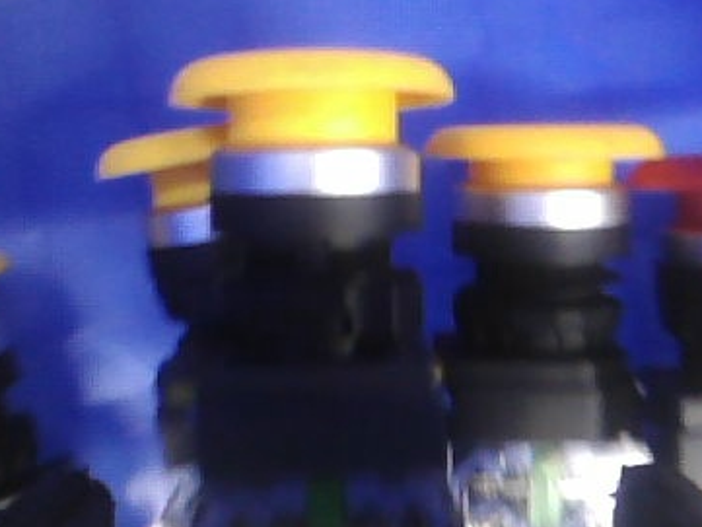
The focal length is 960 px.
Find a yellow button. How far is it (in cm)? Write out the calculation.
Location: (290, 98)
Edge pixels: (172, 98), (452, 98)
Apparent size = 452 - 172 = 280 px
Actual size: about 4.0 cm
Distance = focal length * actual size / apparent size = 960 * 4.0 / 280 = 13.7 cm
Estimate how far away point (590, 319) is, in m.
0.14
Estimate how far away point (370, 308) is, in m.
0.13
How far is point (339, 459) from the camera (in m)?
0.12
